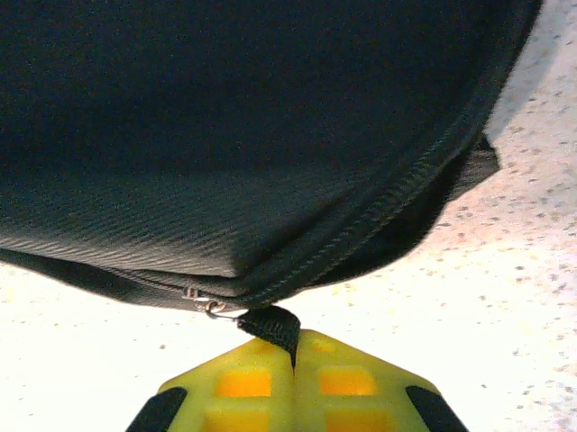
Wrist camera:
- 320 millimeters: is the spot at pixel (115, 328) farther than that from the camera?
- no
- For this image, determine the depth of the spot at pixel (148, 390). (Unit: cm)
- 19.1 centimeters
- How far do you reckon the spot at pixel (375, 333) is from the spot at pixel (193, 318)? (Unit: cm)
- 9.5 centimeters
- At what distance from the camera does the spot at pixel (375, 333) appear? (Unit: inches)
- 6.7 inches
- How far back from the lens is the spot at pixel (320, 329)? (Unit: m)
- 0.175 meters
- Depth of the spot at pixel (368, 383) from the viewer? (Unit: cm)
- 6.9 centimeters
